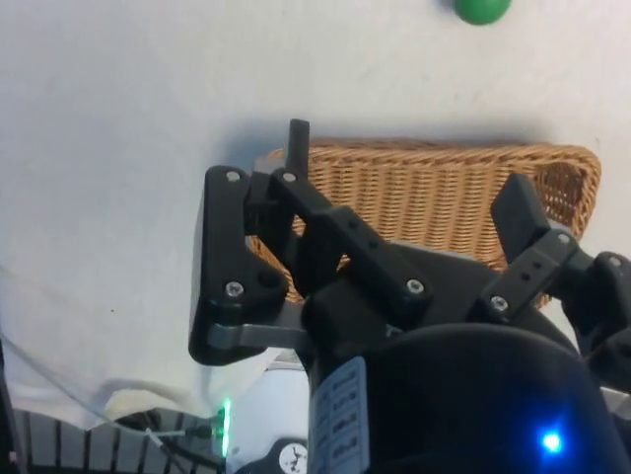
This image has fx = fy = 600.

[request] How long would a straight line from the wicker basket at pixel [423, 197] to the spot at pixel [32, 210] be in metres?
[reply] Around 0.372 m
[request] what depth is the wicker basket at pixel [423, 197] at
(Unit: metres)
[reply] Around 0.570 m
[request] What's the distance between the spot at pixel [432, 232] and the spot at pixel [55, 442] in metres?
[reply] Around 0.623 m
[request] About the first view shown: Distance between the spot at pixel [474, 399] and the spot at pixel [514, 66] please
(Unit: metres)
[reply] Around 0.447 m
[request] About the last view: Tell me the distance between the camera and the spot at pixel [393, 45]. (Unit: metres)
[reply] Around 0.477 m
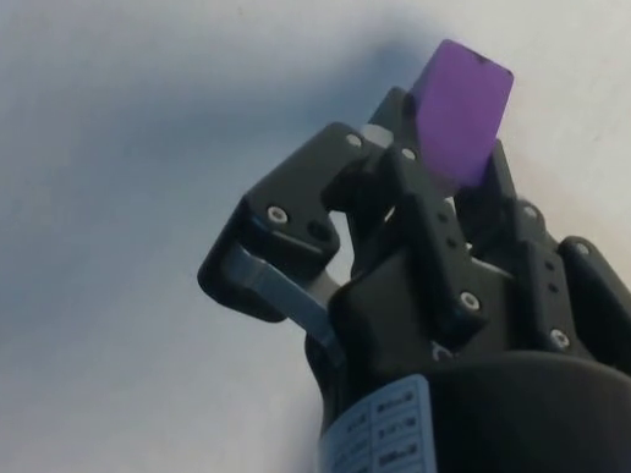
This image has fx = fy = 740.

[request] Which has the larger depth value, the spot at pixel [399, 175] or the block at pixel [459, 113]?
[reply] The block at pixel [459, 113]
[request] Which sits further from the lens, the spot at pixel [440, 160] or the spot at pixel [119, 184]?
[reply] The spot at pixel [119, 184]
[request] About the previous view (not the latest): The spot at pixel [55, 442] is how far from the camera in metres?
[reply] Around 0.858 m
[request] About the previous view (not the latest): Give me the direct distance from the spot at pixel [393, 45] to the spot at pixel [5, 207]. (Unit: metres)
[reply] Around 0.386 m
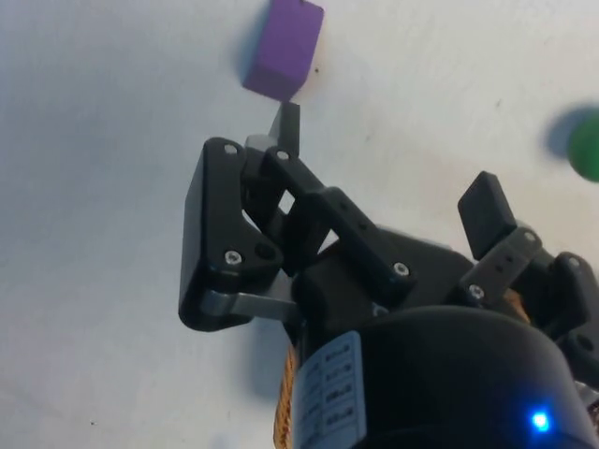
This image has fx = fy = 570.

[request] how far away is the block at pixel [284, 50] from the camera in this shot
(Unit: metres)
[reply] Around 0.309 m
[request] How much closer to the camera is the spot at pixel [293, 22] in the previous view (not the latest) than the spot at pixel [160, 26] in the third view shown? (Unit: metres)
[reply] 0.051 m
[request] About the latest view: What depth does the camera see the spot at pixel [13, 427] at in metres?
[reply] Around 0.553 m
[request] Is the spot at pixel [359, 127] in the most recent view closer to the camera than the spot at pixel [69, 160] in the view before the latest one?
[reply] No
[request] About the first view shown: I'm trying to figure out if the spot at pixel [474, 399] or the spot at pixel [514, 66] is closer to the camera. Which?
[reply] The spot at pixel [474, 399]
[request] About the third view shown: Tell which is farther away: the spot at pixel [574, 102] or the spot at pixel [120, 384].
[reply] The spot at pixel [120, 384]
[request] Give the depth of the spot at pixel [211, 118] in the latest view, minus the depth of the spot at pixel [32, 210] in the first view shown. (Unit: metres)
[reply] -0.216 m
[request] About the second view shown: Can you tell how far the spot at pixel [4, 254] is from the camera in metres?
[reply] Around 0.333 m
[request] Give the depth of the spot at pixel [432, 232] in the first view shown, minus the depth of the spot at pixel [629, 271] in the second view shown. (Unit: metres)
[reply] 0.267 m
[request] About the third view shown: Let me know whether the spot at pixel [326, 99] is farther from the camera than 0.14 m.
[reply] Yes
